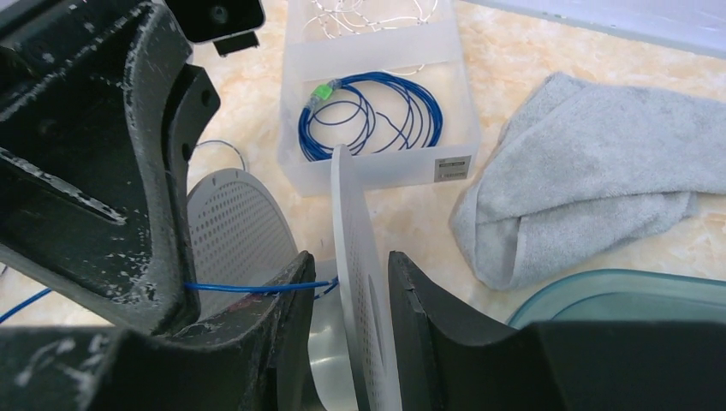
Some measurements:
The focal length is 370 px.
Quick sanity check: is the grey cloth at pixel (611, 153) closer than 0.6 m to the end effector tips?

yes

